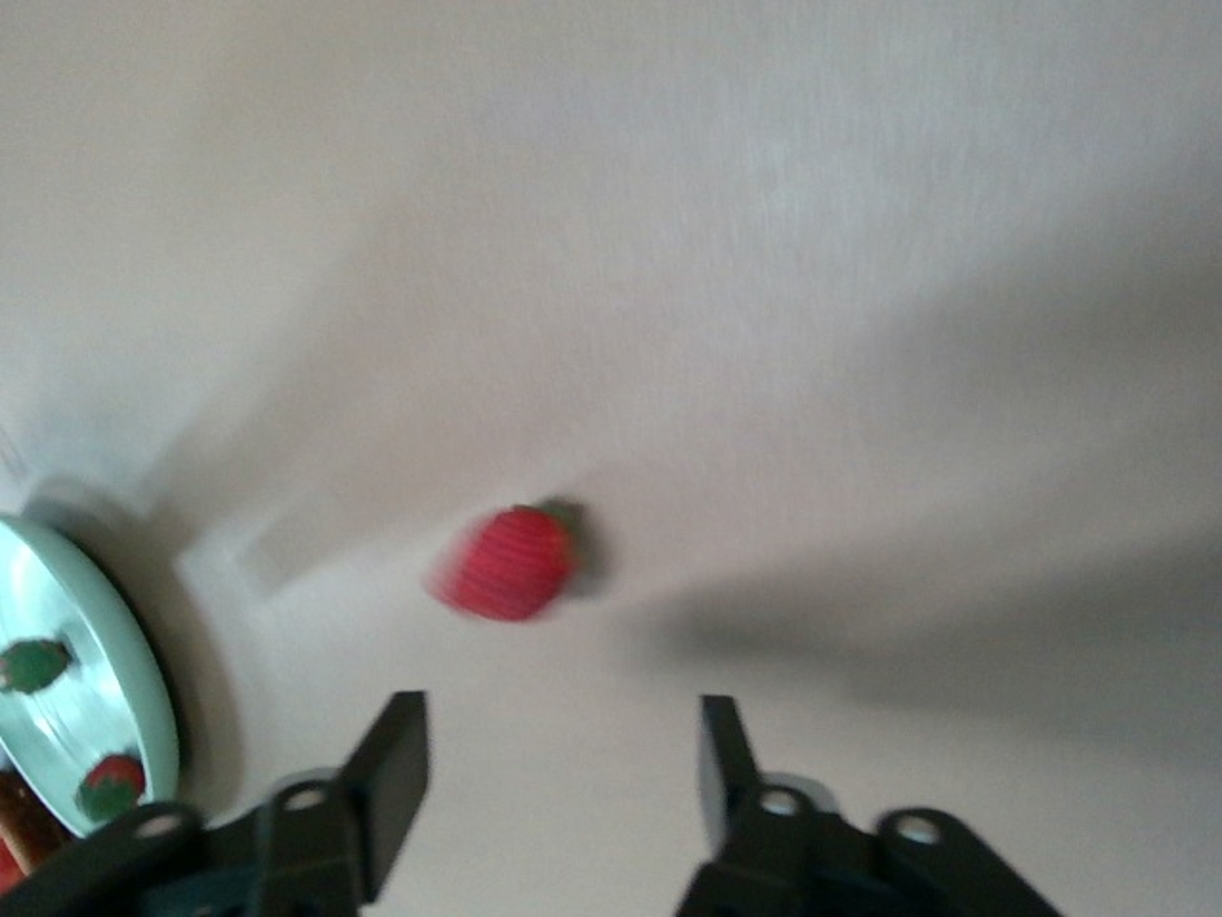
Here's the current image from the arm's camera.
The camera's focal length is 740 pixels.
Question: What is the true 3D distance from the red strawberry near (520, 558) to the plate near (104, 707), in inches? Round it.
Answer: 13 in

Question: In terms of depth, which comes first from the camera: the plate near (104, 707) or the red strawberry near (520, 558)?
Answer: the red strawberry

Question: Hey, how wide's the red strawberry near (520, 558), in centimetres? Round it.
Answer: 4 cm

